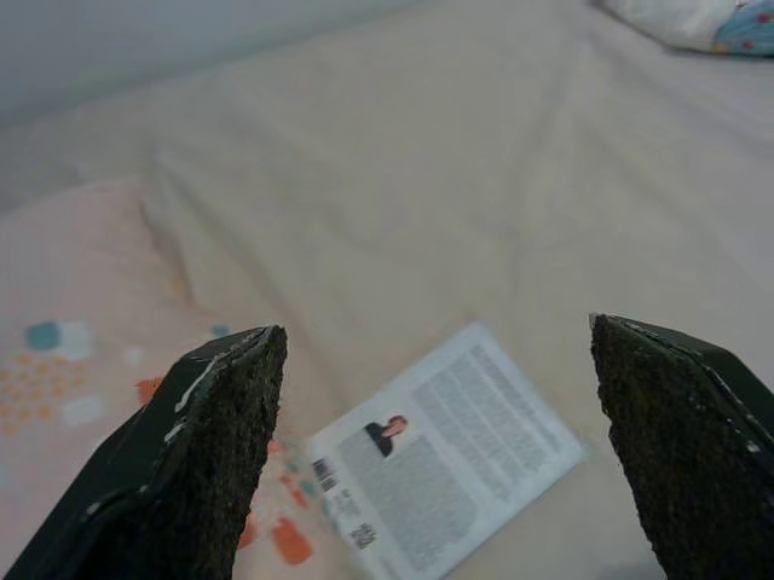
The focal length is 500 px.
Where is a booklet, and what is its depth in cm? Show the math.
Pixel: (446, 452)
Endpoints: (378, 393), (495, 532)
Size in pixels = sqrt((495 - 378)^2 + (532 - 393)^2) = 182 px
Physical size ≈ 13.9 cm
Depth = focal length * physical size / size in pixels = 500 * 13.9 / 182 = 38.2 cm
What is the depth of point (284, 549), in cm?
28.9
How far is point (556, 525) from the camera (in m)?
0.37
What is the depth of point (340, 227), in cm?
57.1
